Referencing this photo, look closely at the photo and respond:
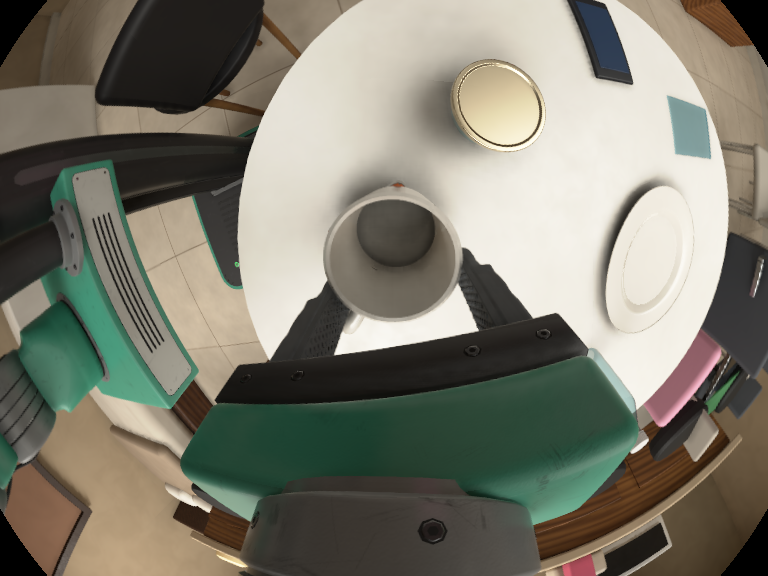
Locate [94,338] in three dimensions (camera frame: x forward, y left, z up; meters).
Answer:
(0.199, 0.386, -0.067)

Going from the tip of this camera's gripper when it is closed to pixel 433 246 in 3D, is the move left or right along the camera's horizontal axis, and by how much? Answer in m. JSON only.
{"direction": "right", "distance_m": 0.030}

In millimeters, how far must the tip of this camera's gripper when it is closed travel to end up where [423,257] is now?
55

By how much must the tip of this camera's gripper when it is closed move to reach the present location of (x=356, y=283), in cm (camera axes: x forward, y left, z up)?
(-0.1, 3.1, -0.5)

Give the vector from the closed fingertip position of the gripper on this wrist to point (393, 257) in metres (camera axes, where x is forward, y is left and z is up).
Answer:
(0.051, 0.003, 0.019)

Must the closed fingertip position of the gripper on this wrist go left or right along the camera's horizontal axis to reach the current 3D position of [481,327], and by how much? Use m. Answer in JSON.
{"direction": "right", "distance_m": 0.033}

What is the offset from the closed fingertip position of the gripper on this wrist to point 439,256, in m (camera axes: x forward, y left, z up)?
(0.008, -0.029, 0.015)

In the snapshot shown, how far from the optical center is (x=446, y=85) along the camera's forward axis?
0.228 m

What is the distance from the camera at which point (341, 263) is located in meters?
0.175

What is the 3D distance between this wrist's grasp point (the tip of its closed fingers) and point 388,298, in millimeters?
18

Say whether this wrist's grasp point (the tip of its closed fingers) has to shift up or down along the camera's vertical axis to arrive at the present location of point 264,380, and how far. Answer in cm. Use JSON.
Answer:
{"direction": "down", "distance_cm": 3.7}

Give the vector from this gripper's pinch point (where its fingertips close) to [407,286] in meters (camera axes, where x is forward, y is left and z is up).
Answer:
(0.016, -0.006, -0.007)

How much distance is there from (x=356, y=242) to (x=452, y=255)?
0.316 ft

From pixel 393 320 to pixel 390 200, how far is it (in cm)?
10.6

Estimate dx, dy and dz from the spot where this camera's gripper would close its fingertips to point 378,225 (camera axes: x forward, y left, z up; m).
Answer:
(0.039, 0.016, 0.045)

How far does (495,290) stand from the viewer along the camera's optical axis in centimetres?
11.1

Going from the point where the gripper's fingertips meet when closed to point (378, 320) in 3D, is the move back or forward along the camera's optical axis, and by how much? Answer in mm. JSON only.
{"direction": "back", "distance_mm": 21}

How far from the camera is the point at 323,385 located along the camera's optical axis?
0.222ft

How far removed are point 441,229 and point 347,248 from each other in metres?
0.070

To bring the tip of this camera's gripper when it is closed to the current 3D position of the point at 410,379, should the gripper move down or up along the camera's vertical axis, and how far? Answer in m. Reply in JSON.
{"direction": "down", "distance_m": 0.031}
